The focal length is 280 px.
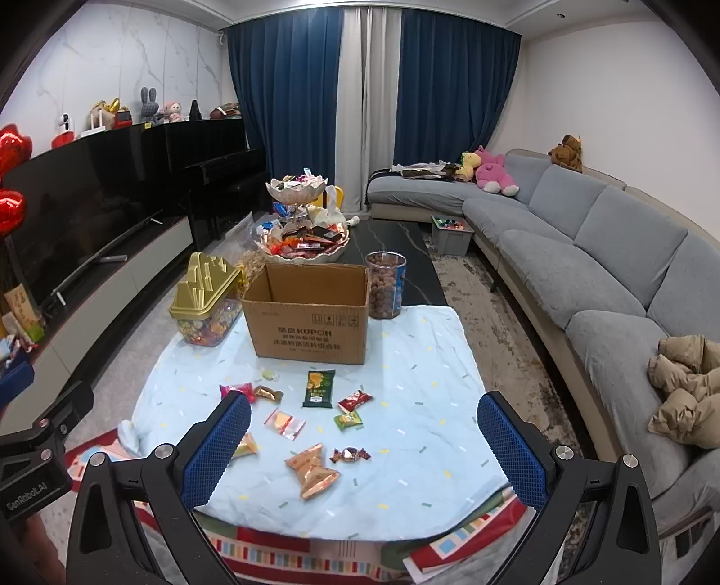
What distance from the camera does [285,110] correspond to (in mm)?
2132

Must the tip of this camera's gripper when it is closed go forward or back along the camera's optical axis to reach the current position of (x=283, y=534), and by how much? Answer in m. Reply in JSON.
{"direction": "forward", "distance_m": 0.151}

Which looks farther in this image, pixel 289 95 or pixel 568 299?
pixel 289 95

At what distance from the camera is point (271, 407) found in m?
0.46

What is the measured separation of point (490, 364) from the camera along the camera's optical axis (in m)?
1.07

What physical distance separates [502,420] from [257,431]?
437mm

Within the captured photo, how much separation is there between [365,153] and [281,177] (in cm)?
87.4

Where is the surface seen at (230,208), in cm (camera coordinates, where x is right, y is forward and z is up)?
(-110.3, 200.0, 84.1)

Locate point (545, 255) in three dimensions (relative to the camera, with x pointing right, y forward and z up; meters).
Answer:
(0.790, 1.008, 0.237)

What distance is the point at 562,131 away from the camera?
4.887 feet

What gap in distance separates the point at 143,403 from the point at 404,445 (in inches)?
20.75

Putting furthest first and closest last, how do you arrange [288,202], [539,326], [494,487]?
[539,326], [288,202], [494,487]

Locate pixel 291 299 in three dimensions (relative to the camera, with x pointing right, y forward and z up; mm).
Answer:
(-168, 632, 25)

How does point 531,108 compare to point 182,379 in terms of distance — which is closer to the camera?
point 182,379

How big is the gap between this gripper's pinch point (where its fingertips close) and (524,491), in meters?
0.09

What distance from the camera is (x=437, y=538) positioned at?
0.910 feet

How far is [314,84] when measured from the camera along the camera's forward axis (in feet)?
6.49

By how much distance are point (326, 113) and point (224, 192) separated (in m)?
1.25

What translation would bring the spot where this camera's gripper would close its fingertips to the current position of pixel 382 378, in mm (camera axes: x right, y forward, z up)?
(35, 396, -96)

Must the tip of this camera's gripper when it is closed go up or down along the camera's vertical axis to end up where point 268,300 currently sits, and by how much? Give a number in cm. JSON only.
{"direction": "up", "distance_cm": 5.8}

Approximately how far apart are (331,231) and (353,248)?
0.20 meters

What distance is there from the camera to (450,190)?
1.95 metres

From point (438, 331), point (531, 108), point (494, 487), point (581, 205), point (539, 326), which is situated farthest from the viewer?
point (531, 108)

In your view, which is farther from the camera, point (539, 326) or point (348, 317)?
point (539, 326)

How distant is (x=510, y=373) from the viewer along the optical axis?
102.9cm

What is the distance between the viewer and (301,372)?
531 millimetres

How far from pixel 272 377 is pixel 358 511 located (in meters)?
0.30
